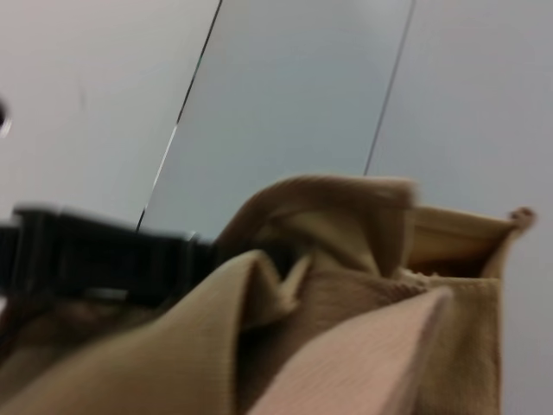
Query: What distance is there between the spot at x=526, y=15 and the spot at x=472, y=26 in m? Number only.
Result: 0.061
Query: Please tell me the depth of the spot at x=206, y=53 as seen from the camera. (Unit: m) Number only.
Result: 0.949
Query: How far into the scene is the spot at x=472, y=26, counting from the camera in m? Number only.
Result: 0.635
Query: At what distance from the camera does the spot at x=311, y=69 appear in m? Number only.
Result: 0.771
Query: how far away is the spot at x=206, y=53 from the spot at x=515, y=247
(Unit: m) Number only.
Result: 0.649
